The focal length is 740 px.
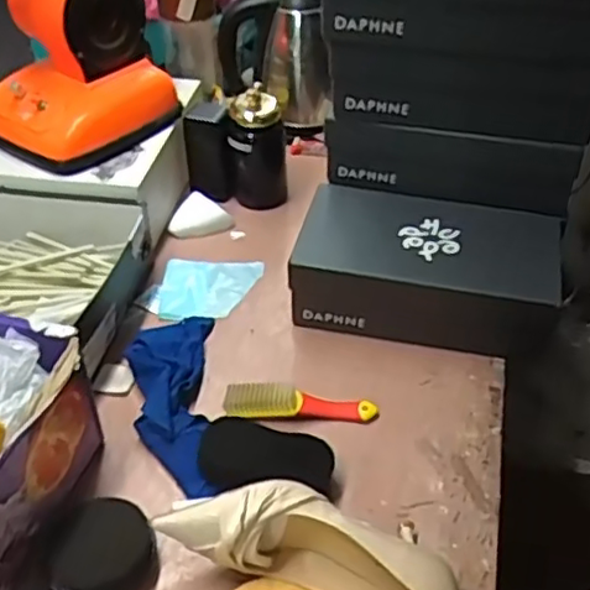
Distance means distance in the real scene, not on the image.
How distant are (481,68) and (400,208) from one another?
0.190 meters

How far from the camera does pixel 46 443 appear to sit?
632mm

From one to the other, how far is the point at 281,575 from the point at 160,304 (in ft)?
1.265

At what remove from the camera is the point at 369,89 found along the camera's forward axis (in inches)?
32.81

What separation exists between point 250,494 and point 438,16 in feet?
1.708

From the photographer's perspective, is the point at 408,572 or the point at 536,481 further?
the point at 536,481

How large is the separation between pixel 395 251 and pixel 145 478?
360 mm

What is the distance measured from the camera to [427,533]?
67.0 centimetres

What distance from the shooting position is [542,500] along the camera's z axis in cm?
123.1

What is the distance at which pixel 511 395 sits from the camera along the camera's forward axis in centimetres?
119.4

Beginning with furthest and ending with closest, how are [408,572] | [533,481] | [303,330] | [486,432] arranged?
[533,481] > [303,330] > [486,432] > [408,572]

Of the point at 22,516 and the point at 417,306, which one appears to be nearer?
the point at 22,516

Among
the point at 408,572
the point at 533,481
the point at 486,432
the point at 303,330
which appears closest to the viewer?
the point at 408,572

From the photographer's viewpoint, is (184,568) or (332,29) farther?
(332,29)

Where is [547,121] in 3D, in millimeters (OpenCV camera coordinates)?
(279, -191, 814)

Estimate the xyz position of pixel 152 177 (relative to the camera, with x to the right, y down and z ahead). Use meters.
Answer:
(-0.184, -0.153, 0.985)

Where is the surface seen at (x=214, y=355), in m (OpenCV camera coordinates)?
(-0.090, 0.069, 0.846)

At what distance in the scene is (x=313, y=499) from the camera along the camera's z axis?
0.625 meters

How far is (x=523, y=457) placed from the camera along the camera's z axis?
109.1 centimetres

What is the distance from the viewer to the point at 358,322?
85.3 centimetres

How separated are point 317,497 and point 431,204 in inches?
16.62

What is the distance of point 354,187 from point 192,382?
0.316 m

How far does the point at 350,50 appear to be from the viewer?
806 mm
